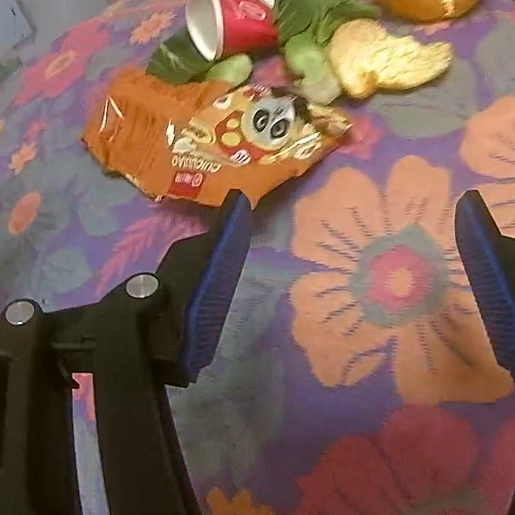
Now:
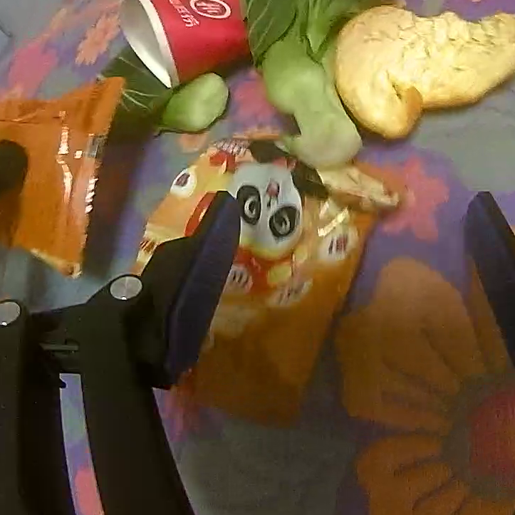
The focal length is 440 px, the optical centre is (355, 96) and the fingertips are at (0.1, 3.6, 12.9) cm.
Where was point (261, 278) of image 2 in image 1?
[256, 160]
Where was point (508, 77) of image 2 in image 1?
[436, 78]
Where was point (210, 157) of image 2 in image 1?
[243, 91]
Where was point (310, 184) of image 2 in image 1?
[302, 110]
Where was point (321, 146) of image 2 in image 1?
[317, 87]
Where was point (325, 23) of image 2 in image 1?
[329, 30]
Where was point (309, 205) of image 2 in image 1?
[298, 124]
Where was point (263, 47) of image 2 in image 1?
[287, 36]
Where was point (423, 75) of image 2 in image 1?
[382, 70]
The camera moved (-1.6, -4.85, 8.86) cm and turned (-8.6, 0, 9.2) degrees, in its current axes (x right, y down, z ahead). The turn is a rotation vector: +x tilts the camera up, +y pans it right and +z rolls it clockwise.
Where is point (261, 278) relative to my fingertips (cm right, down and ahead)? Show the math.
Match in image 1: (256, 160)
Lens distortion: significant, but it mostly cancels in the depth
With the camera's turn undone = (256, 160) rotated by (8.6, 0, -9.2) degrees = (263, 109)
Parallax in y = 109 − 278 = -169 px
Pixels from centre = 109 − 96 = 13 px
Depth = (focal length × move down − pixels from centre × move ahead) / parallax = (440 × (-4.85) − 13 × 8.86) / (-169) = (-2134 − 115.18) / (-169) = -2249.18 / (-169) = 13.3 cm
Right of the camera ≈ -3.1 cm
Down from the camera ≈ 6.0 cm
From the fingertips = (right, down, depth) − fingertips = (-3.1, 6.0, 13.3) − (0.1, 3.6, 12.9) = (-3.2, 2.4, 0.4) cm
Between the fingers? no
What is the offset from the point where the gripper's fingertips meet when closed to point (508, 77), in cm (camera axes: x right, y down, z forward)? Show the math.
Match in image 1: (436, 78)
Lens distortion: small
With the camera's turn undone = (436, 78) rotated by (8.6, 0, -9.2) degrees = (428, -2)
Parallax in x = 428 − 508 = -80 px
Pixels from centre = 428 − 355 = 73 px
Depth = (focal length × move right − pixels from centre × move ahead) / parallax = (440 × (-1.6) − 73 × 8.86) / (-80) = (-704 − 646.78) / (-80) = -1350.78 / (-80) = 16.9 cm
Right of the camera ≈ 6.1 cm
Down from the camera ≈ -0.8 cm
From the fingertips = (right, down, depth) − fingertips = (6.1, -0.8, 16.9) − (0.1, 3.6, 12.9) = (6.0, -4.4, 4.0) cm
Between the fingers? no
